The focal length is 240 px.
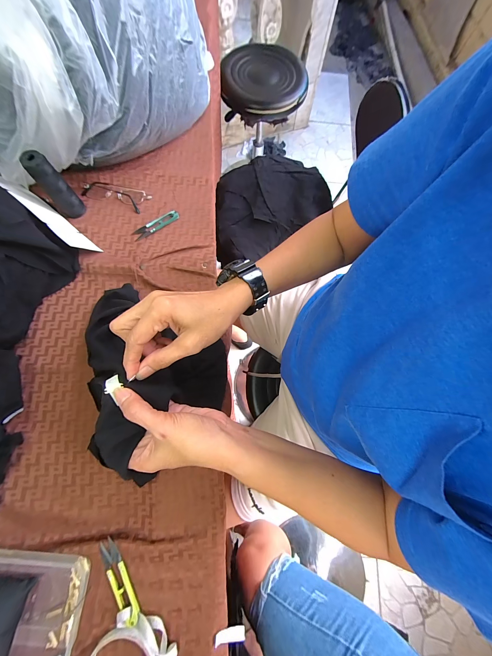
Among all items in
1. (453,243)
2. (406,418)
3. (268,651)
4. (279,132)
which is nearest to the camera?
(453,243)

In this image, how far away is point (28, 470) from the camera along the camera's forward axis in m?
0.364

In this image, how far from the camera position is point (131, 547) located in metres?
0.333

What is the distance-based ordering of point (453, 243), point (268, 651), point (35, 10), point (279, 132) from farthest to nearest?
point (279, 132)
point (268, 651)
point (35, 10)
point (453, 243)

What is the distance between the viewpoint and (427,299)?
21.0 centimetres

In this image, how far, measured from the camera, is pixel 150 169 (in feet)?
1.697

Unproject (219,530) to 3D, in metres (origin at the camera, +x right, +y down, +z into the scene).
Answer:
(-0.039, 0.290, 0.344)

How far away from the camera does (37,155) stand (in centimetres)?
39.1

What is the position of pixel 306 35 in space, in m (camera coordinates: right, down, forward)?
(0.260, -1.263, 1.033)

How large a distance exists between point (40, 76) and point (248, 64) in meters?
0.847

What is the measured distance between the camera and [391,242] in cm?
21.9

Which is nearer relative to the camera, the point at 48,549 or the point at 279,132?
the point at 48,549

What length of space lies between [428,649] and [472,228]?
1.427 metres

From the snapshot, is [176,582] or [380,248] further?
[176,582]

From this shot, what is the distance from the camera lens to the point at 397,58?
4.907 feet

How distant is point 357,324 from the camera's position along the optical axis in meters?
0.275

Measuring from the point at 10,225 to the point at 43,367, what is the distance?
22.5 cm

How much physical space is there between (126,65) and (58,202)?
25.0 cm

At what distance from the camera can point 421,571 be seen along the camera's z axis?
219 mm

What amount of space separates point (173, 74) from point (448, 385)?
646mm

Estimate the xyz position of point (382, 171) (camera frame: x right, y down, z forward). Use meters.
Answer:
(0.139, -0.159, 0.244)

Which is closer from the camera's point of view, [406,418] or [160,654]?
[406,418]

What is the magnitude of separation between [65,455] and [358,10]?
112.98 inches
